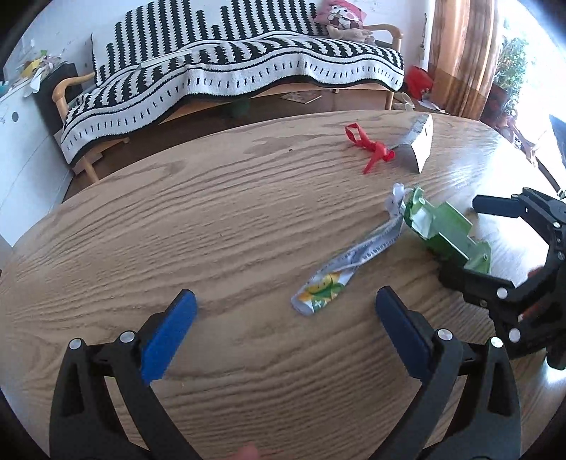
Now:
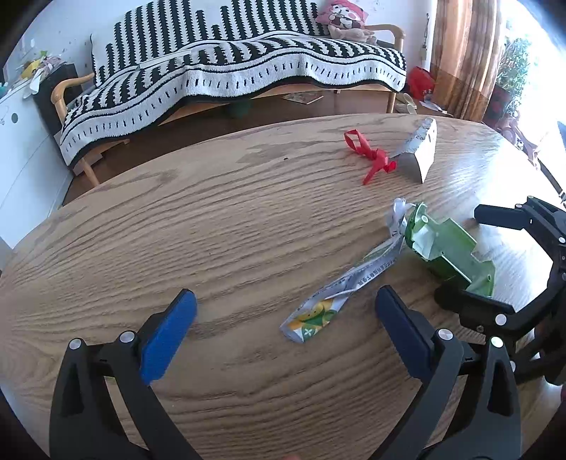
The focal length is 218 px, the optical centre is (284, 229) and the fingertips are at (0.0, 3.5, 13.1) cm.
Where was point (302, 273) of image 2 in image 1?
[309, 252]
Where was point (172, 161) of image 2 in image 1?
[179, 153]
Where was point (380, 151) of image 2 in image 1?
[379, 143]
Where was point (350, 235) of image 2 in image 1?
[353, 218]
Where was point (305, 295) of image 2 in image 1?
[313, 271]
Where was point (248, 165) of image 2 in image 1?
[255, 155]
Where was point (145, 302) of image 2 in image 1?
[156, 283]
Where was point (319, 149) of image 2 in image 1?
[321, 142]
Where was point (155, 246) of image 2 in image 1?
[165, 230]
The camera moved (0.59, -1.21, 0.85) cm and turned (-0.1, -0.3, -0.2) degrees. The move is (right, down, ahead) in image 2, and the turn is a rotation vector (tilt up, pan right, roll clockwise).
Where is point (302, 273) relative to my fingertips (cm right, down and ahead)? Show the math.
Match in image 1: (309, 252)
Lens distortion: small
With the camera's turn undone = (309, 252) rotated by (0.1, 0.3, 0.2) degrees = (310, 252)
Parallax in y = 252 − 273 = -21 px
Pixels from centre = 252 − 229 = 23 px
Depth = (focal length × move down − pixels from centre × move ahead) / parallax = (218 × (-1.21) − 23 × 0.85) / (-21) = (-263.78 − 19.55) / (-21) = -283.33 / (-21) = 13.5 cm
Right of the camera = (x − centre x) × depth / focal length = (302 − 284) × 13.5 / 218 = 1.1 cm
Down from the camera = (y − centre y) × depth / focal length = (273 − 229) × 13.5 / 218 = 2.7 cm
Offset = (right, down, depth) − fingertips = (1.1, 2.7, 13.5) − (0.0, 3.5, 13.1) = (1.1, -0.8, 0.4) cm
Between the fingers? maybe
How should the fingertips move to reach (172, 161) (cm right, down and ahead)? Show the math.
Match in image 1: (179, 153)
Lens distortion: too large to triangulate
Depth ≈ 19.5 cm
Right of the camera ≈ -11.5 cm
Down from the camera ≈ -7.0 cm
Offset = (right, down, depth) − fingertips = (-11.5, -7.0, 19.5) − (0.0, 3.5, 13.1) = (-11.5, -10.5, 6.4) cm
Between the fingers? no
